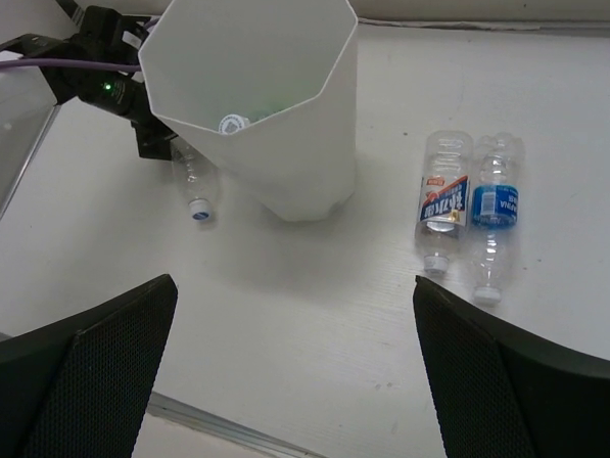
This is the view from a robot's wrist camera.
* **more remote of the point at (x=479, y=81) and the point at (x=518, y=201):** point at (x=479, y=81)
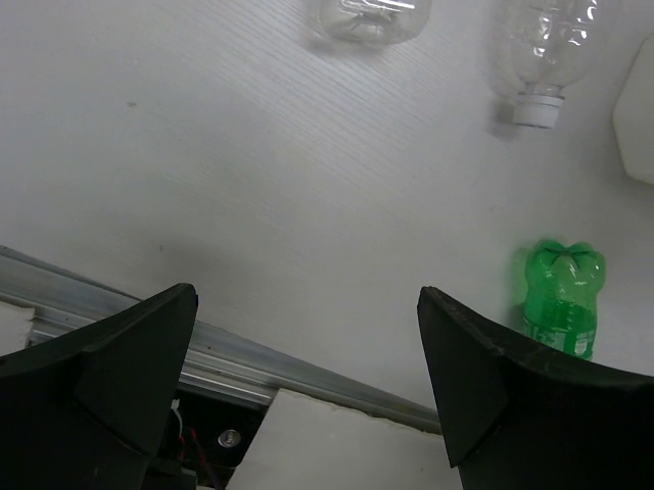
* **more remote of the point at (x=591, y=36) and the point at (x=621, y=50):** point at (x=621, y=50)
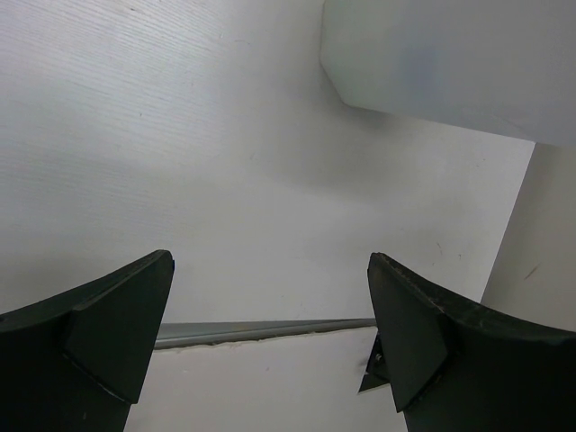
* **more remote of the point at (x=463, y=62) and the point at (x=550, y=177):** point at (x=550, y=177)
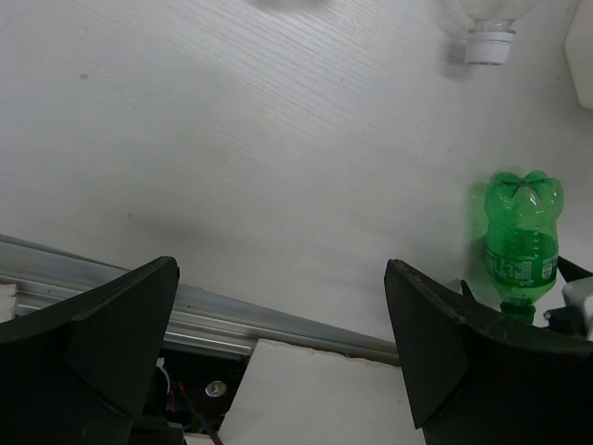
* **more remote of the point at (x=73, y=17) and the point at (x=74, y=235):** point at (x=74, y=235)
